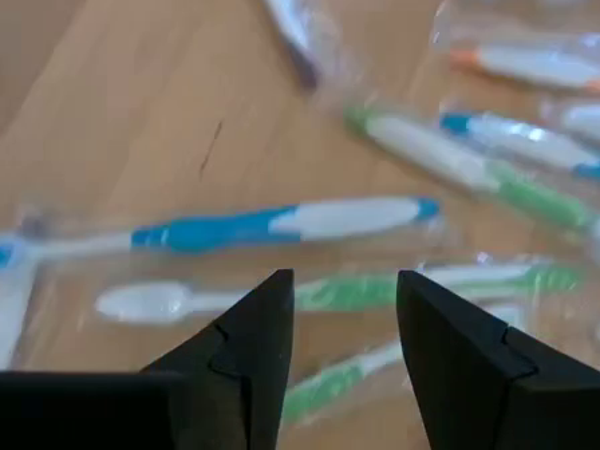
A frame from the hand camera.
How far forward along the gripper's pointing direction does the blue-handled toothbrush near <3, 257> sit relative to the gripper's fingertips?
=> 30 millimeters
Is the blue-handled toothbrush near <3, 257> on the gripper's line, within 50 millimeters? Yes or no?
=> no
